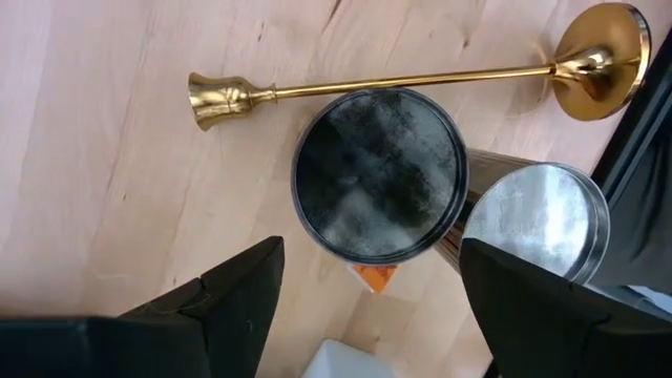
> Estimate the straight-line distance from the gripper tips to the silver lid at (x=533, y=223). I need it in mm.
106 mm
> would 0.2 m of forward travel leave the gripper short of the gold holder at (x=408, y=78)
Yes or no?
no
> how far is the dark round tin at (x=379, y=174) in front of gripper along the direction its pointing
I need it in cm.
4.6 cm
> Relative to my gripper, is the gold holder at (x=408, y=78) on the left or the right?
right
